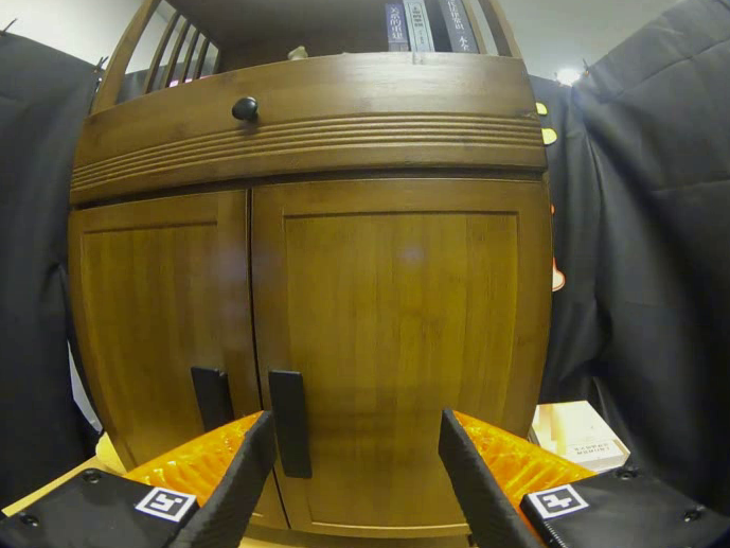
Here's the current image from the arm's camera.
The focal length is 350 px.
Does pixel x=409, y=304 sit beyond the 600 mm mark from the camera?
No.
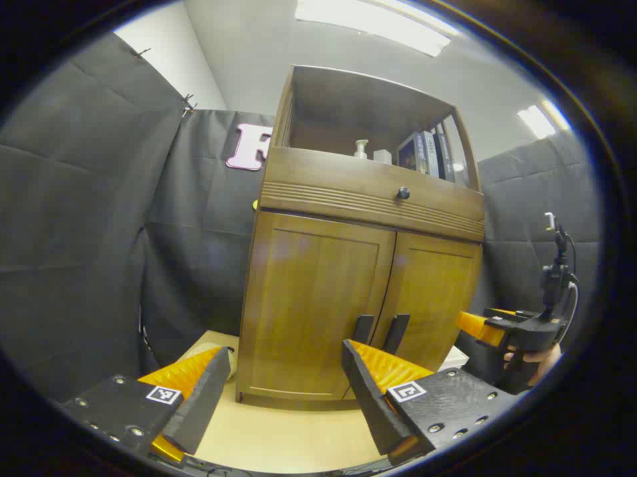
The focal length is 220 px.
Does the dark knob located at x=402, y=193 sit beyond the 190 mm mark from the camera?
Yes.
